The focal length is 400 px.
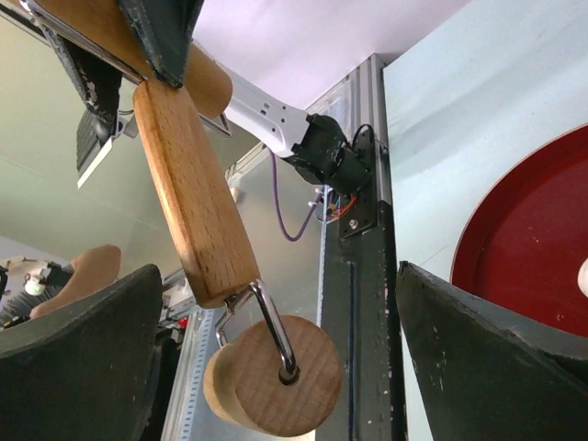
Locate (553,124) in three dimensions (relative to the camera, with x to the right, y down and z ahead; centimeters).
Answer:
(28.4, -10.5, 43.9)

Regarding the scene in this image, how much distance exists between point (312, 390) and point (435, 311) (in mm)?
41

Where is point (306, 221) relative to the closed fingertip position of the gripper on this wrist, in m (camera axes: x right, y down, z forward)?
(0.027, -0.015, 0.566)

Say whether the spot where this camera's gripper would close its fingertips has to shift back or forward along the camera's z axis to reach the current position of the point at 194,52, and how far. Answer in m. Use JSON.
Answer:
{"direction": "forward", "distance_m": 0.034}

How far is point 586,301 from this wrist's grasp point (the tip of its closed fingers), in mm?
324

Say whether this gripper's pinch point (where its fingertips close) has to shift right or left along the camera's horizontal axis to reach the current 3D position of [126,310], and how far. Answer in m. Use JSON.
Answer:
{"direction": "left", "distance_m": 0.042}

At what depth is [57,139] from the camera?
4.673 feet

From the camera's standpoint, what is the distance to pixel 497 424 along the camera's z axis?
0.265 feet

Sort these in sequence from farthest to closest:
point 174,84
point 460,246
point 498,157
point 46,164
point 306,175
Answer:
point 46,164 > point 306,175 > point 498,157 > point 460,246 > point 174,84

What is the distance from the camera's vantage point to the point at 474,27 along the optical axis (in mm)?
608

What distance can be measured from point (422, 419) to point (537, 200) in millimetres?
256

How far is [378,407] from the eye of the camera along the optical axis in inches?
17.88

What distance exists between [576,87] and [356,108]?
1.274 ft

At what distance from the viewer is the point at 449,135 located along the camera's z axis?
0.552 metres

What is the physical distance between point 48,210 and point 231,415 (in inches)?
78.89

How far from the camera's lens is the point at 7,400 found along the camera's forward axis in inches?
2.42

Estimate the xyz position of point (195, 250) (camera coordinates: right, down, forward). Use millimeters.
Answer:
(-32, 10, 127)

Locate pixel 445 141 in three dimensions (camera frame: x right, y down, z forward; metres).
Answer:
(0.210, -0.111, 0.556)

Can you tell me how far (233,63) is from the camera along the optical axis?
86.4 cm

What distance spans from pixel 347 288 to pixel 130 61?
0.476 meters

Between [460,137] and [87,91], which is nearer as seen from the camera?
[87,91]

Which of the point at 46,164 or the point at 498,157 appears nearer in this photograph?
the point at 498,157

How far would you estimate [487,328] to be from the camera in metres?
0.086

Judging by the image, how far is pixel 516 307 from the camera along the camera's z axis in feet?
1.261

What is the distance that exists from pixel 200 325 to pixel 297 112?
0.553 metres

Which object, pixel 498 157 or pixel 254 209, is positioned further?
pixel 254 209

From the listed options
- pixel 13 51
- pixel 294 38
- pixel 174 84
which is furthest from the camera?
pixel 13 51
